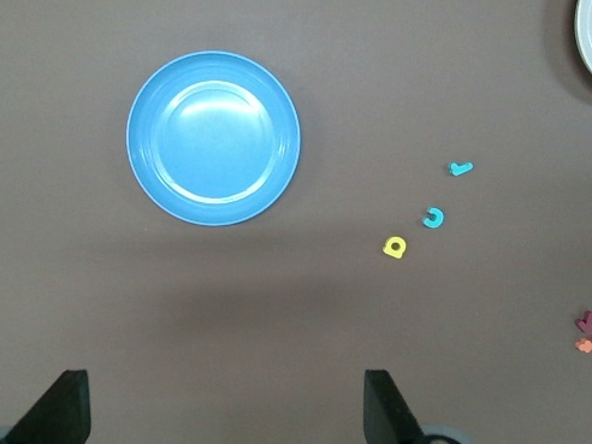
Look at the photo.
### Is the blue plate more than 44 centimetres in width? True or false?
False

